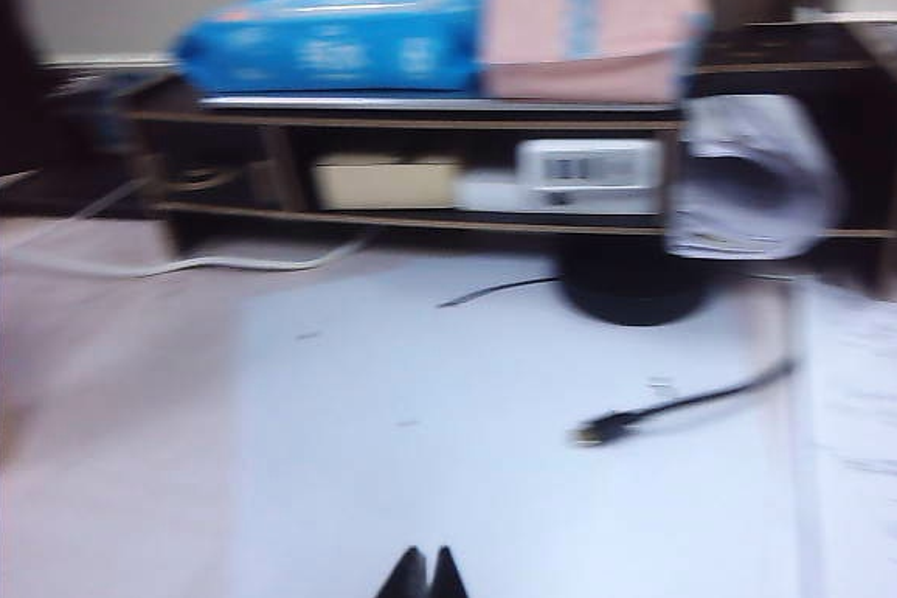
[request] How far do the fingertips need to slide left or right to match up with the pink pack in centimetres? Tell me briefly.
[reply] Just about 5.3 centimetres to the right.
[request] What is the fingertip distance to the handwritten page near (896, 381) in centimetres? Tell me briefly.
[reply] About 32.6 centimetres straight-line.
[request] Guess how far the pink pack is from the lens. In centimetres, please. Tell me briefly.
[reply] 37.7 centimetres from the camera.
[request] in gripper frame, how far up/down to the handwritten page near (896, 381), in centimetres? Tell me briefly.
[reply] The gripper should go 14.3 centimetres down.
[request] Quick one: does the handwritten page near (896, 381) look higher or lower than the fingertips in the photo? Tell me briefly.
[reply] In the photo, the handwritten page near (896, 381) appears higher than the fingertips.
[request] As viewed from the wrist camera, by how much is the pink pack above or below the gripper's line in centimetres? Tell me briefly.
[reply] It's 0.5 centimetres up.
